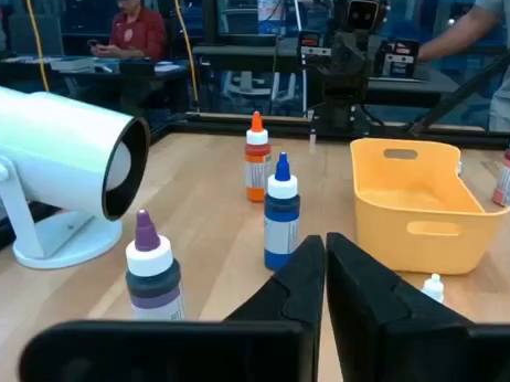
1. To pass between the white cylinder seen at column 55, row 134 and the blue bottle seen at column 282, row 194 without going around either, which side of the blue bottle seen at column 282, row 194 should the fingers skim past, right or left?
Left.
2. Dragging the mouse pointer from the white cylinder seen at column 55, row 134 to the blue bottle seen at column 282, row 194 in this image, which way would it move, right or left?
Right.
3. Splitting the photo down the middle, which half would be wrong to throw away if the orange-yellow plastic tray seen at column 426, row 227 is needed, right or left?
Right.
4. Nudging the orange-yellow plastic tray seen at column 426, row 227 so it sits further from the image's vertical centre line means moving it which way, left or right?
Right.
